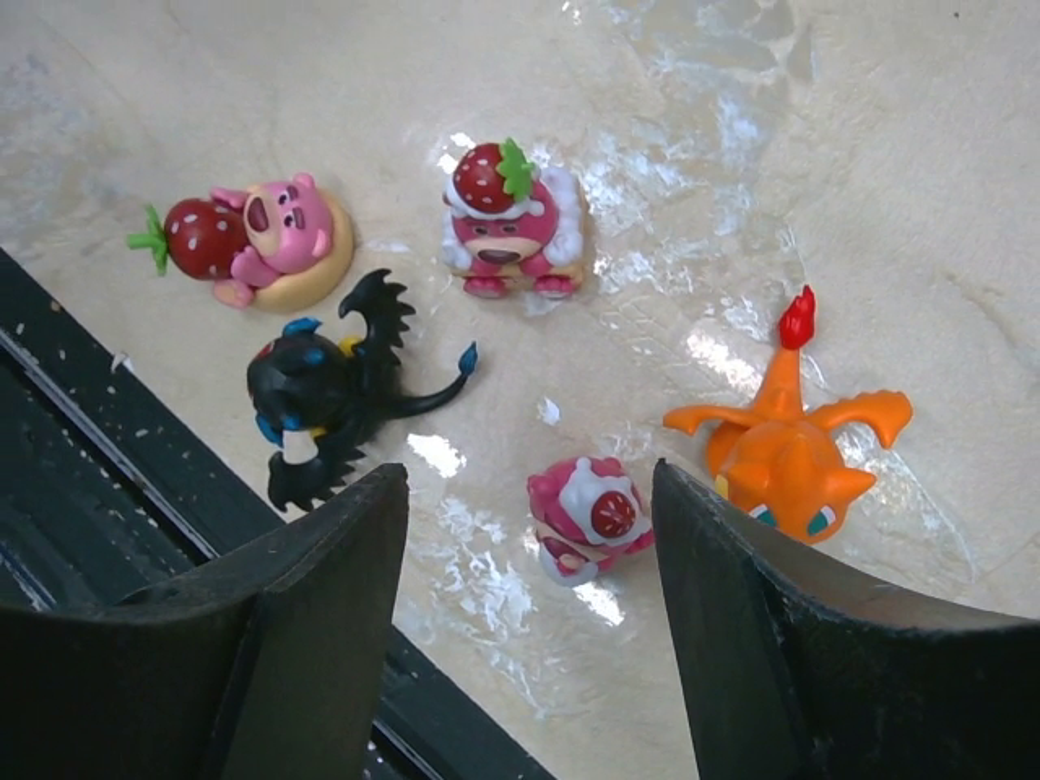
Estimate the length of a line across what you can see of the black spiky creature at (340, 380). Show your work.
Physical size ≈ 5.5 cm
Edge pixels: (293, 320), (379, 430)
Size in the image = √((379 − 293)² + (430 − 320)²) = 140 px
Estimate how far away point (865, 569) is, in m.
0.225
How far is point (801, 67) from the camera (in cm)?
24.3
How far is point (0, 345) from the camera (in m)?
0.312
